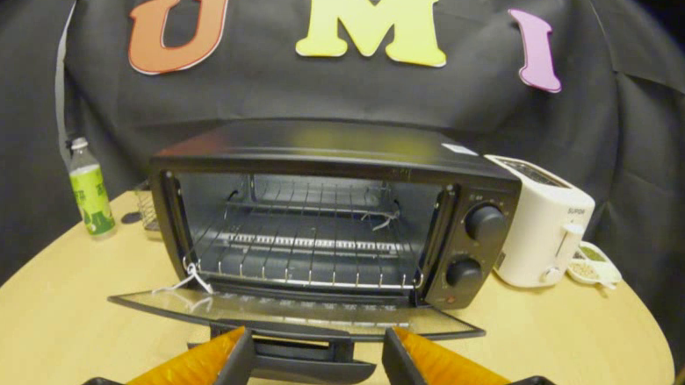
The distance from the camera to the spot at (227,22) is 50.4 centimetres.
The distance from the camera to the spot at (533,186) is 29.0 centimetres.
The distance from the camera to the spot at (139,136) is 55.4 centimetres.
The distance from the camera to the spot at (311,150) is 22.2 centimetres.
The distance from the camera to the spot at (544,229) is 28.1 centimetres.
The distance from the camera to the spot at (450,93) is 58.0 centimetres.
